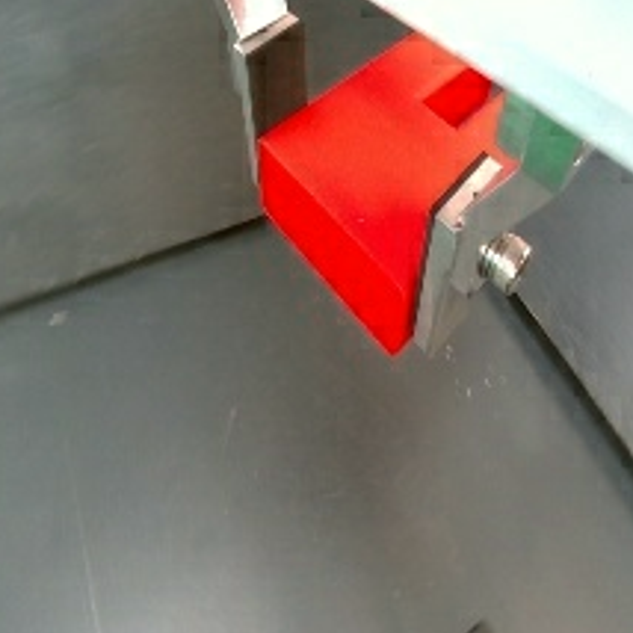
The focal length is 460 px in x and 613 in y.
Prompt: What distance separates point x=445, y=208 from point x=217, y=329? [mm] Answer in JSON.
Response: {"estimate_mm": 174}

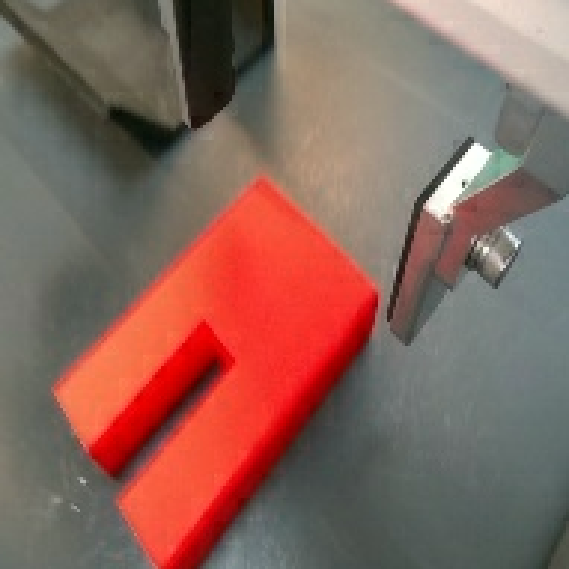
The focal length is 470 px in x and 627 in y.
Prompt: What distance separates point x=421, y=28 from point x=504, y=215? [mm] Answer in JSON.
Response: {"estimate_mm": 192}

